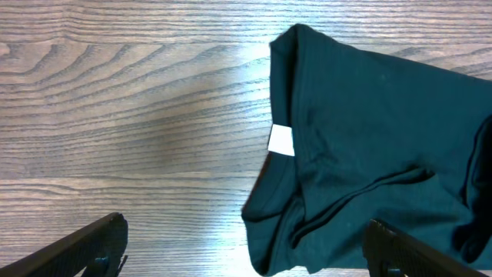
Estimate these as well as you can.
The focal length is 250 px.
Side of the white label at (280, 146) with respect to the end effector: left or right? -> Right.
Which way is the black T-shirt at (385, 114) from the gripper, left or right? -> Right.
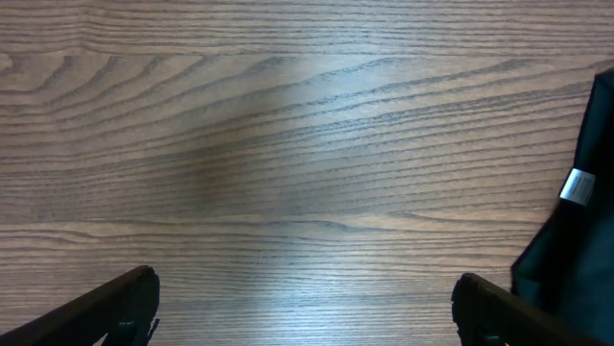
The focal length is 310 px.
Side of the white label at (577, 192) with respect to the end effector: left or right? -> Right.
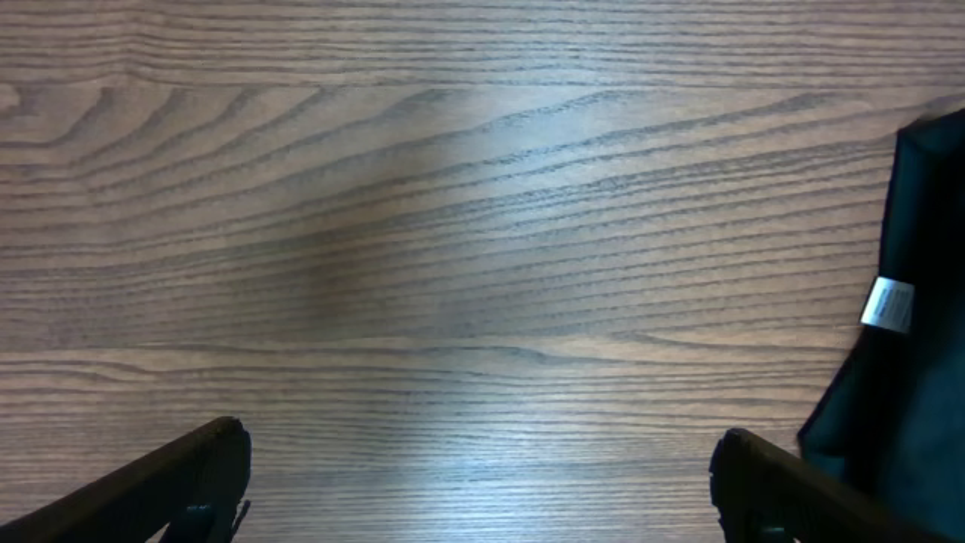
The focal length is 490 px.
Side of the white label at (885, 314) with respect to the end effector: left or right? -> Right.
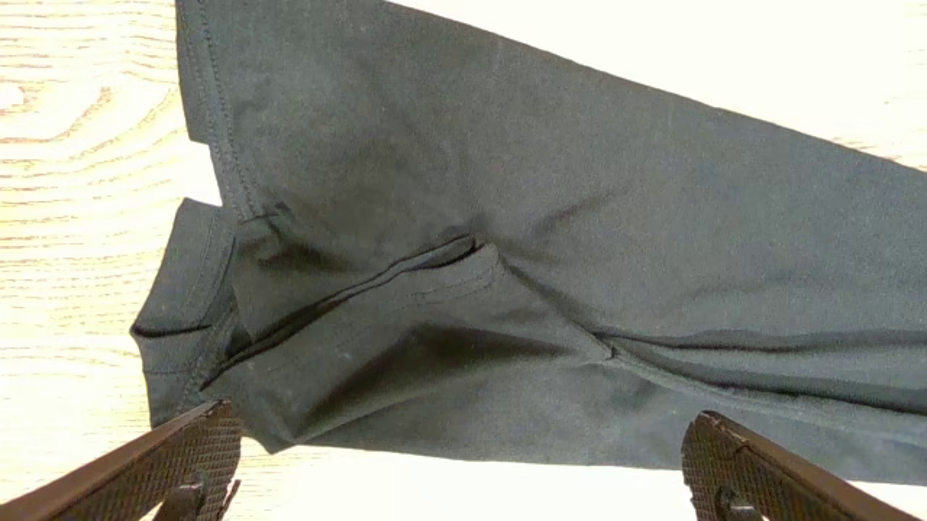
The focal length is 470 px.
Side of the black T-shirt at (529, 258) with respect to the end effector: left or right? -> Right.
